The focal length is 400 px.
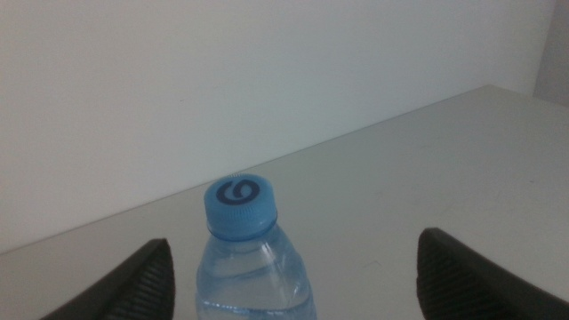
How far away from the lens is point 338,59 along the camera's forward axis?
505 millimetres

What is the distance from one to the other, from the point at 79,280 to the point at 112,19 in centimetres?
23.5

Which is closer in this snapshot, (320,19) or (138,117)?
(138,117)

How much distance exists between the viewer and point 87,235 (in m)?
0.416

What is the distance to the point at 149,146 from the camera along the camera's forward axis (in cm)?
43.2

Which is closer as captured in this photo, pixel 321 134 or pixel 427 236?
pixel 427 236

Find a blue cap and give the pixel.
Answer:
(241, 204)

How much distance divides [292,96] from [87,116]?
0.747ft

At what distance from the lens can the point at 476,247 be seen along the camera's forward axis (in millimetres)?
370

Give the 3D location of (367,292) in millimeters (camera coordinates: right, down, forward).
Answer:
(65, 108, 332)

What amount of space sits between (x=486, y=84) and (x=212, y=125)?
498 mm

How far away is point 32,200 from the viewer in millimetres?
397

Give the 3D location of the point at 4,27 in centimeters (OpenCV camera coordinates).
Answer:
(-22.8, -10.8, 32.2)

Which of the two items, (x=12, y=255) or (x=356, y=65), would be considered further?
(x=356, y=65)

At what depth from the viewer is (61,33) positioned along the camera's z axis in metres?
0.344

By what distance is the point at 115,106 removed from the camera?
1.294 ft

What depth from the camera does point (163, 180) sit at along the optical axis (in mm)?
460

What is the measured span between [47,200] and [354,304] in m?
0.314
